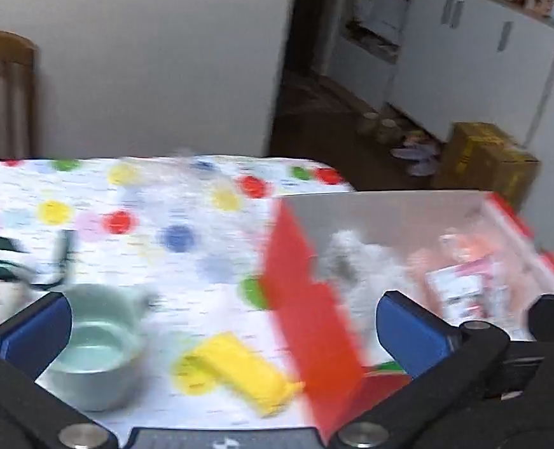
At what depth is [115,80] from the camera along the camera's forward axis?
3.995 feet

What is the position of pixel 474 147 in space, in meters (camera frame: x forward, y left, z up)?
(1.863, -0.833, 0.307)

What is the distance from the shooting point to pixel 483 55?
2037 mm

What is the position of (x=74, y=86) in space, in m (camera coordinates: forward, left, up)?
(1.175, 0.549, 0.372)

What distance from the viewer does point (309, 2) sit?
2.989m

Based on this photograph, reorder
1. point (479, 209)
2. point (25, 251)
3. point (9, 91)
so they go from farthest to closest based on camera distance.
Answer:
point (9, 91)
point (479, 209)
point (25, 251)

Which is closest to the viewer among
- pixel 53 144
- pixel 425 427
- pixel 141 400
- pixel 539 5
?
pixel 425 427

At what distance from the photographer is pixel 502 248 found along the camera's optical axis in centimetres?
51.9

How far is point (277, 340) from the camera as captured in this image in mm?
446

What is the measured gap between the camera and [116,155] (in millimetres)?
1360

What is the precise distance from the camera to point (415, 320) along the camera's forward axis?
117mm

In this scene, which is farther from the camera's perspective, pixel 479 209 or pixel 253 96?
pixel 253 96

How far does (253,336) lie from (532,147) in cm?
189.7

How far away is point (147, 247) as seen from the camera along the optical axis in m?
0.511

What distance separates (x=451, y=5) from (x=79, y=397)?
8.025 ft

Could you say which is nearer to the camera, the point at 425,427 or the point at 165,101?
the point at 425,427

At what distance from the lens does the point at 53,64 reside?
3.637 feet

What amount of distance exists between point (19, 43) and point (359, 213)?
3.023 feet

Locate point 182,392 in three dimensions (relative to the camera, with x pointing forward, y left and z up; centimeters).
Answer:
(37.9, 7.6, -14.2)

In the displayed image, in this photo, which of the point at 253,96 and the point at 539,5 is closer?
the point at 253,96

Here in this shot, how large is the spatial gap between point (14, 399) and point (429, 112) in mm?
2604

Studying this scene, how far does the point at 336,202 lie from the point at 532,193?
5.948 feet

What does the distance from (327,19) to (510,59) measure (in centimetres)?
151.1
